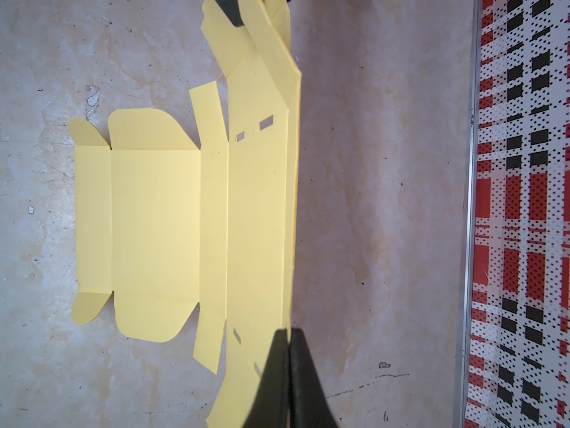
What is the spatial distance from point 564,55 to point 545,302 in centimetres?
33.8

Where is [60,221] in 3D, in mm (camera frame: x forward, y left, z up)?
(253, 238, -7)

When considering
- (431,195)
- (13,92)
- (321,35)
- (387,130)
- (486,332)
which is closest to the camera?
(13,92)

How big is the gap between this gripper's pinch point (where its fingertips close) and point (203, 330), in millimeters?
166

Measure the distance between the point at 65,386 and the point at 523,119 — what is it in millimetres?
715

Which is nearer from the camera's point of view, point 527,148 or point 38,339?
point 38,339

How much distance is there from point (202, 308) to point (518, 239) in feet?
1.626

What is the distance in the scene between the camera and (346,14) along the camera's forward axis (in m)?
0.342

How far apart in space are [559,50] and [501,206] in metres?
0.226

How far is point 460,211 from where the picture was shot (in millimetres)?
412

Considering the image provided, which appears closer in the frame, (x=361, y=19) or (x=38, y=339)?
(x=38, y=339)

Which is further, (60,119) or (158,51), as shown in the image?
(158,51)

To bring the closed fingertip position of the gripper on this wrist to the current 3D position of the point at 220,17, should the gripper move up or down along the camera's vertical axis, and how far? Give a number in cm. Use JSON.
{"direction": "up", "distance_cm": 17.4}

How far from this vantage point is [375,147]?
1.185ft

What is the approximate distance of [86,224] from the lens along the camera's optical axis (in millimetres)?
251

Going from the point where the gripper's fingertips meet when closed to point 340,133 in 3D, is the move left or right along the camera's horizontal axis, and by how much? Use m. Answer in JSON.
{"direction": "right", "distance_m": 0.081}

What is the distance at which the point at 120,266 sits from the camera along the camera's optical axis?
0.824ft

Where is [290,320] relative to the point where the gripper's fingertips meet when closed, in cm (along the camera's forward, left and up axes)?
(-0.2, -0.4, 1.0)

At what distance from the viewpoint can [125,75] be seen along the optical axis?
0.266 meters

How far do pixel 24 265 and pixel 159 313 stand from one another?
0.482 ft

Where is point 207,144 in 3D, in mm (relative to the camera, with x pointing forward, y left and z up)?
(219, 71, 60)

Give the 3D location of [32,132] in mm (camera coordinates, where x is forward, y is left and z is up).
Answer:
(244, 260, 78)

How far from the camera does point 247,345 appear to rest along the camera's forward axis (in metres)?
0.150

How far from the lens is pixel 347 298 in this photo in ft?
1.161

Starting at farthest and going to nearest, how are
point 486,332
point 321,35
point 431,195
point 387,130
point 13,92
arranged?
point 486,332 → point 431,195 → point 387,130 → point 321,35 → point 13,92

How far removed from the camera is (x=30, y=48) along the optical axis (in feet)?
0.790

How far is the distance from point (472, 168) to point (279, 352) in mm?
514
